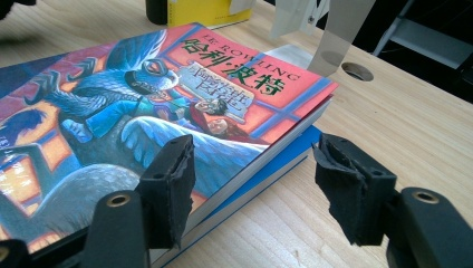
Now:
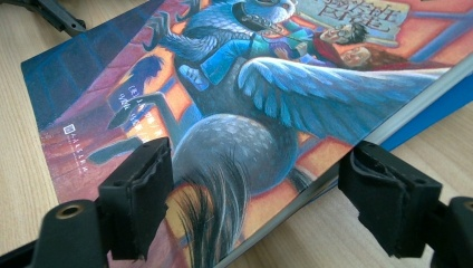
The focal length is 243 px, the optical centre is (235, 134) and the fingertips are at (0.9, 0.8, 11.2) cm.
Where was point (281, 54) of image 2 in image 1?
[163, 115]
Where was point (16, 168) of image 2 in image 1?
out of view
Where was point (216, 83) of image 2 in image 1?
[100, 136]
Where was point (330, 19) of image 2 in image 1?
[204, 93]
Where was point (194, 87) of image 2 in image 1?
[76, 139]
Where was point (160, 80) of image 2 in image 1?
[38, 133]
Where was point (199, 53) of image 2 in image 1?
[86, 109]
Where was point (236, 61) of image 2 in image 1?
[122, 118]
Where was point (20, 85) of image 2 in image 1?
out of view
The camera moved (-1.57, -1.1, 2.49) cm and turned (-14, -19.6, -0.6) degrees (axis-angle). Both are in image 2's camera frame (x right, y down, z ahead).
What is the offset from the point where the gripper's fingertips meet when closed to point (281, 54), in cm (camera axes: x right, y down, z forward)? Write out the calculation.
In image 1: (163, 115)
Lens distortion: small
With the camera's turn undone = (163, 115) rotated by (14, 19.6, 0.6) degrees = (248, 54)
Disparity in x = 248 - 281 = -33 px
Pixels from centre = 248 - 235 = 13 px
Depth = (focal length * move right - pixels from centre * move ahead) / disparity = (243 * (-1.57) - 13 * 2.49) / (-33) = (-381.51 - 32.37) / (-33) = -413.88 / (-33) = 12.5 cm
Right of the camera = (x - centre x) * depth / focal length = (281 - 235) * 12.5 / 243 = 2.4 cm
Down from the camera = (y - centre y) * depth / focal length = (54 - 134) * 12.5 / 243 = -4.1 cm
Offset = (right, down, depth) - fingertips = (2.4, -4.1, 12.5) - (0.9, 0.8, 11.2) = (1.5, -4.9, 1.3) cm
Between the fingers? no
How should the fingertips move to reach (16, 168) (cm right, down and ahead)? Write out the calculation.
In image 1: out of view, so can't triangulate
Estimated depth: about 16.9 cm
Right of the camera: about -15.4 cm
Down from the camera: about 2.3 cm
Offset = (right, down, depth) - fingertips = (-15.4, 2.3, 16.9) - (0.9, 0.8, 11.2) = (-16.3, 1.5, 5.7) cm
Between the fingers? no
